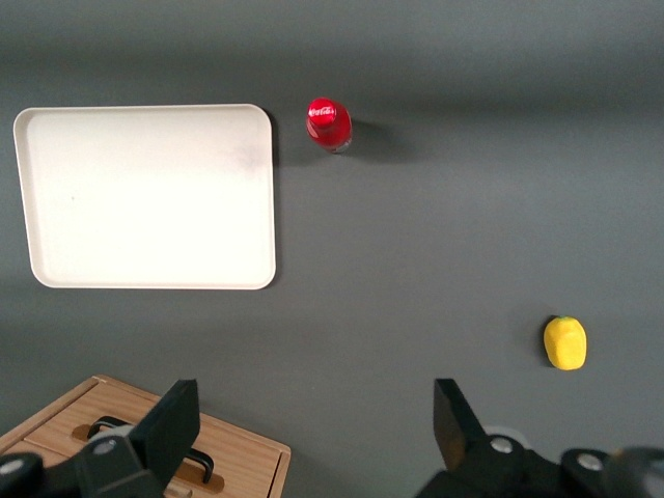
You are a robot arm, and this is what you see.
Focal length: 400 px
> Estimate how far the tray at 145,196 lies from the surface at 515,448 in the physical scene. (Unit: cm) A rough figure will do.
~60 cm
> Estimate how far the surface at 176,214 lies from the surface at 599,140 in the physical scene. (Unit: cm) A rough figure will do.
~61 cm
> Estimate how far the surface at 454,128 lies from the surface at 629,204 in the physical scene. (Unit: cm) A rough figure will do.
~27 cm
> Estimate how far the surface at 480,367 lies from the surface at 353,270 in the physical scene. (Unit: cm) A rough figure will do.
~25 cm
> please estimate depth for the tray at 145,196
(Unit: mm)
~588 mm
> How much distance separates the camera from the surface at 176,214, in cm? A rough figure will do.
~59 cm
